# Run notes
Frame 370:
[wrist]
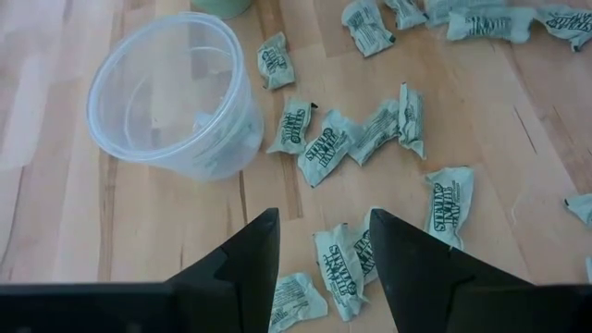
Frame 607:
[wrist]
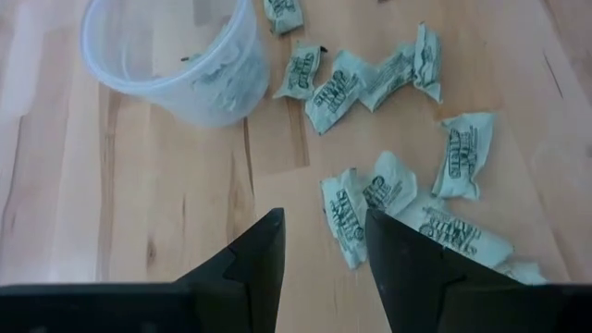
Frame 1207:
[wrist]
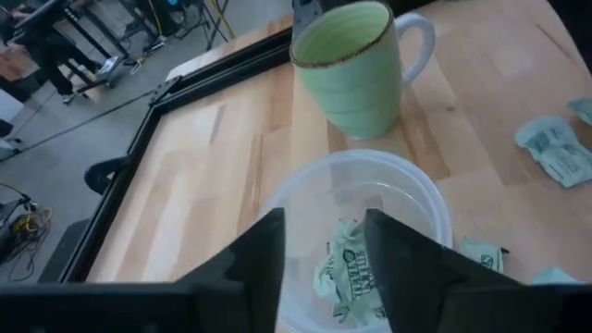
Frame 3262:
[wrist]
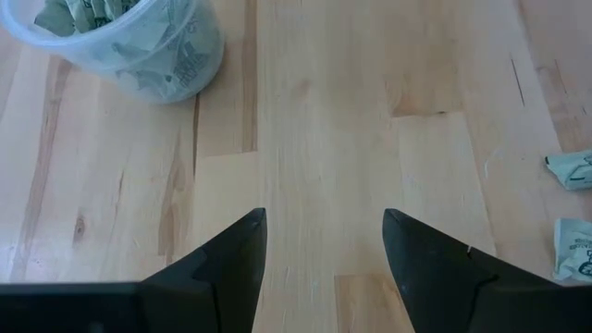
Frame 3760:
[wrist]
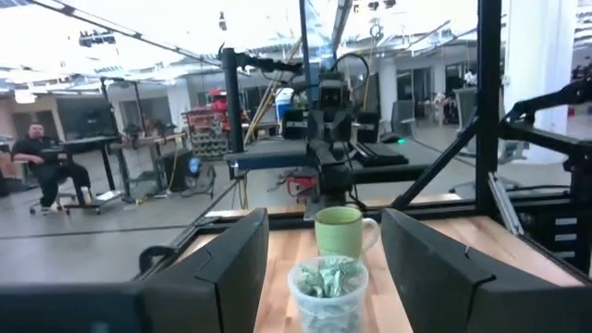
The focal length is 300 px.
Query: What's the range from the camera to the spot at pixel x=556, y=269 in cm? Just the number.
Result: 43.5
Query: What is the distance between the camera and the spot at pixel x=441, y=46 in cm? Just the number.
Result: 360.1
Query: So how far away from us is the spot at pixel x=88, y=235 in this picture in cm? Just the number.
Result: 278.4
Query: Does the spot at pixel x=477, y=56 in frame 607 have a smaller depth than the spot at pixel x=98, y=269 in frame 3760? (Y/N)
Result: Y
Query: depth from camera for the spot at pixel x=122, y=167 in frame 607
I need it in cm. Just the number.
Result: 24.7
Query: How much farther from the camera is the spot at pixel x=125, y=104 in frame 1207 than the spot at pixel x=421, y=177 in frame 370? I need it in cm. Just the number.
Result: 262.5
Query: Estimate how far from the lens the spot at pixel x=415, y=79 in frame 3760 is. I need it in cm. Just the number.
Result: 367.9
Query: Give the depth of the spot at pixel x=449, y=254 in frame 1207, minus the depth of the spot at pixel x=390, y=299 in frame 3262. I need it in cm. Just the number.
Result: -9.0
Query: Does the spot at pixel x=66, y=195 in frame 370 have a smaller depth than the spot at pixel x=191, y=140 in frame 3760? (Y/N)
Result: Y
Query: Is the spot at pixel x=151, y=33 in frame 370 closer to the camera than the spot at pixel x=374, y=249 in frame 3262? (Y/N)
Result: N
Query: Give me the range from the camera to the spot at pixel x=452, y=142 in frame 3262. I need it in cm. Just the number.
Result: 17.9
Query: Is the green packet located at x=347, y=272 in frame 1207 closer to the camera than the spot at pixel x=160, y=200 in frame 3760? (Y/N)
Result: Y
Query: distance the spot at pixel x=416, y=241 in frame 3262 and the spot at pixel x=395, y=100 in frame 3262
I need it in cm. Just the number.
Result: 13.3
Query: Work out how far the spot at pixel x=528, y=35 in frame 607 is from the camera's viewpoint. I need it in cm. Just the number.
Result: 20.3
